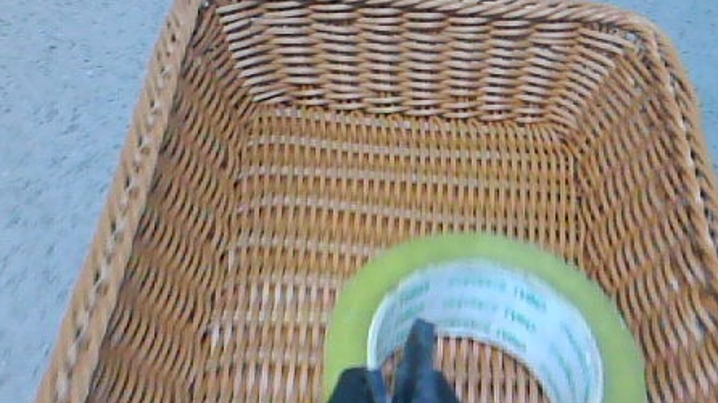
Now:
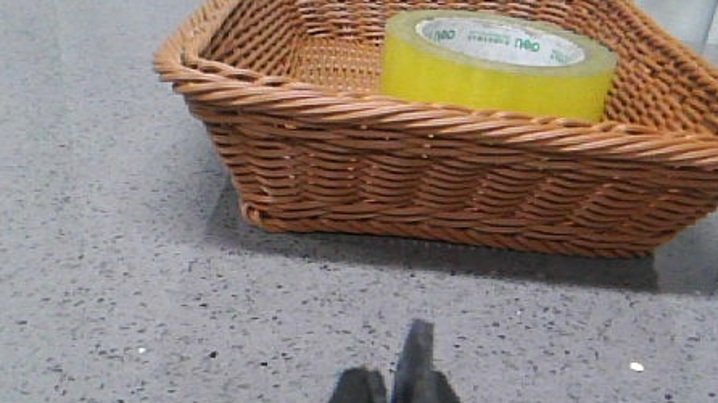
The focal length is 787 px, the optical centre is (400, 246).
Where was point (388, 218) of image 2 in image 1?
out of view
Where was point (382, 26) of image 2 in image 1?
[355, 84]
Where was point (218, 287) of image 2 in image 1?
out of view
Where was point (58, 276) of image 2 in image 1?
out of view
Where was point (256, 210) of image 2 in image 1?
out of view
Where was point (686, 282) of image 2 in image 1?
out of view
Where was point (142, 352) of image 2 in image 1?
out of view
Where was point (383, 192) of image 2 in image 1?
out of view
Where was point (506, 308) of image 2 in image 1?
out of view
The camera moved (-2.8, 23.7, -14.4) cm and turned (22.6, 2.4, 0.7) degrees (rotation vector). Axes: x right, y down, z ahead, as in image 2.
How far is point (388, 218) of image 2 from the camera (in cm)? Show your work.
Match in image 1: out of view, so can't triangulate
Depth ≈ 30.8 cm
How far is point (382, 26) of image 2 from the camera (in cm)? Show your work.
Match in image 1: (355, 84)
Lens distortion: small
With the camera's turn undone = (355, 84) rotated by (-22.6, -2.4, -0.7) degrees = (321, 399)
Shift in y = 399 - 26 = 373 px
Pixels from centre = 399 - 246 = 153 px
Depth = (focal length · move down - pixels from centre · move ahead) / shift = (787 · 23.7 - 153 · (-14.4)) / 373 = (18651.9 - (-2203.2)) / 373 = 20855.1 / 373 = 55.9 cm
